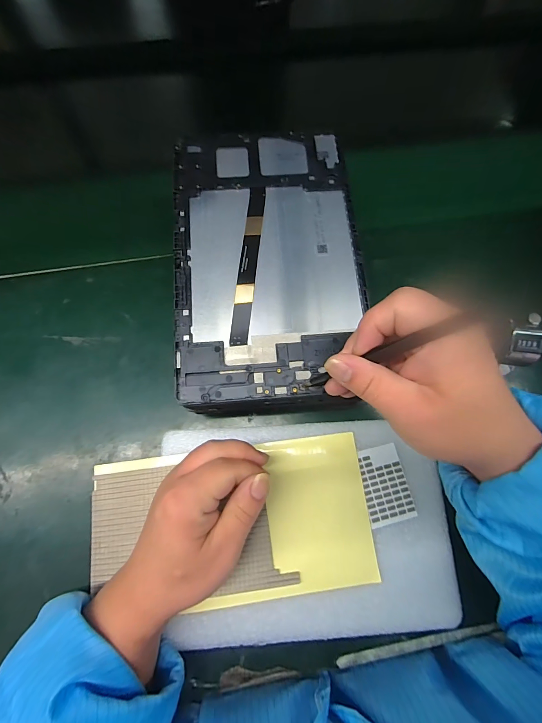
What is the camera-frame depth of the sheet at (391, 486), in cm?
28.5
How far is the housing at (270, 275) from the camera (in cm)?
26.2
